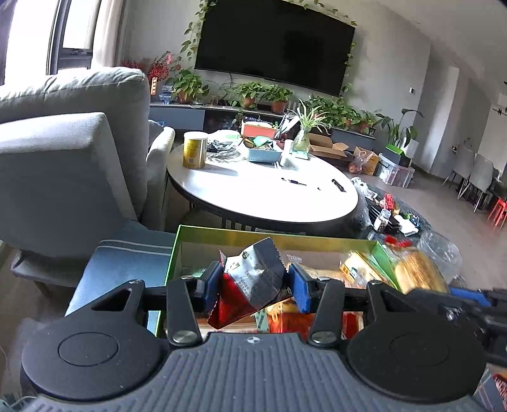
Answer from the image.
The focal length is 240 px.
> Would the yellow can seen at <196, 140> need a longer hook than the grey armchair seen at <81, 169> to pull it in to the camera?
yes
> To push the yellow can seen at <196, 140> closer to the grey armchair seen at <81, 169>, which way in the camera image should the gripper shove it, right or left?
left
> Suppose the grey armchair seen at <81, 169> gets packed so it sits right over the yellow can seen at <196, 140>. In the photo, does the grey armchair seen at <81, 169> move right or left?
right
